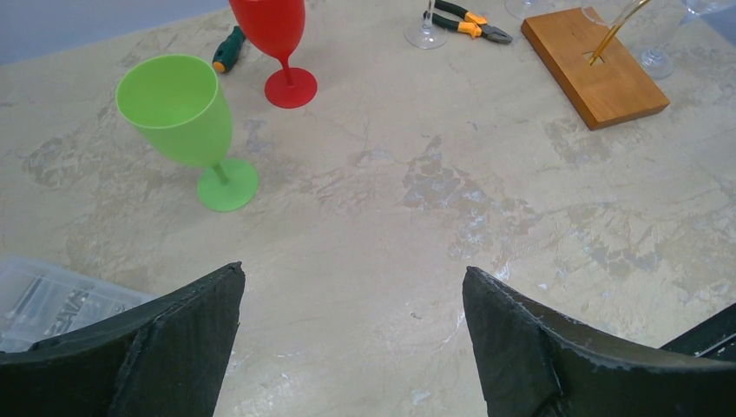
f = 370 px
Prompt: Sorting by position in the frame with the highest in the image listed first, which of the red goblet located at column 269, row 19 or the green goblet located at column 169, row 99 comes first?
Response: The red goblet.

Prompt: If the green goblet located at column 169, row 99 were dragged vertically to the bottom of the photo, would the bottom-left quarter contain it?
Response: Yes.

